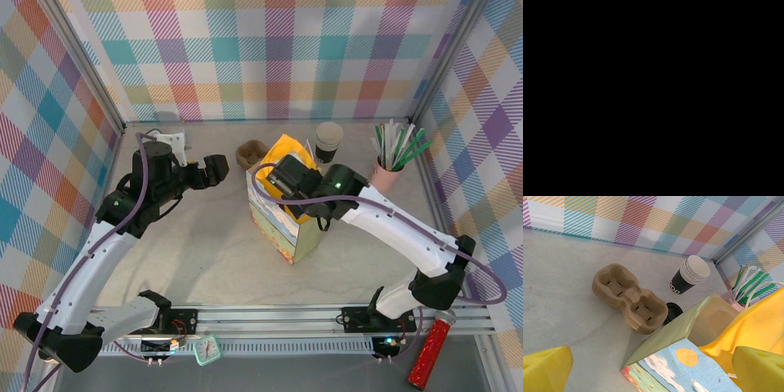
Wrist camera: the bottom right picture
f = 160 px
hmm, the painted paper bag at (x=682, y=359)... left of my hand or right? Answer: right
Estimate how much forward motion is left before the fingertips come level with the painted paper bag at (x=682, y=359). Use centimetres. Digits only. Answer: 8.6
Identify whether the end effector should move up or down in the wrist image to point at the painted paper bag at (x=682, y=359). Answer: down
